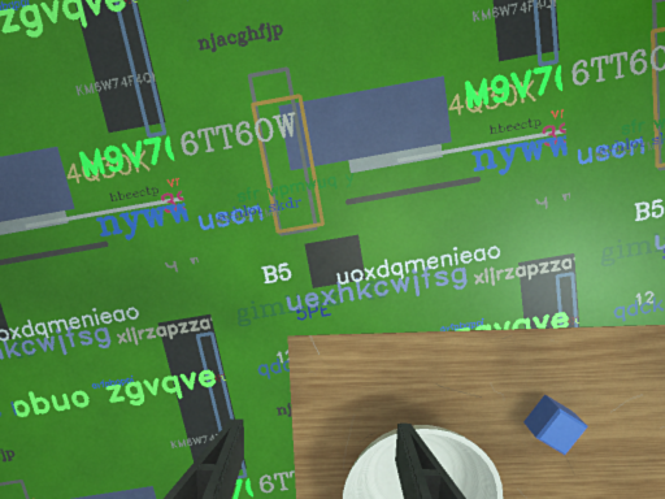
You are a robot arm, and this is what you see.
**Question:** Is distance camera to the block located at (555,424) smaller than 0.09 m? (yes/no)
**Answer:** no

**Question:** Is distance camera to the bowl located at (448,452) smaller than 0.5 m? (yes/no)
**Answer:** yes

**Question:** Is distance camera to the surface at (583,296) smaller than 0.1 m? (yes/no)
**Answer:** no

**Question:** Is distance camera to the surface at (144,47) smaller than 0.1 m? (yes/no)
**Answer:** no

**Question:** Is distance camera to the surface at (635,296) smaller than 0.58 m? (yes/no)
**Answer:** yes

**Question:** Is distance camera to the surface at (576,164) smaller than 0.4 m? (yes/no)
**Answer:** yes

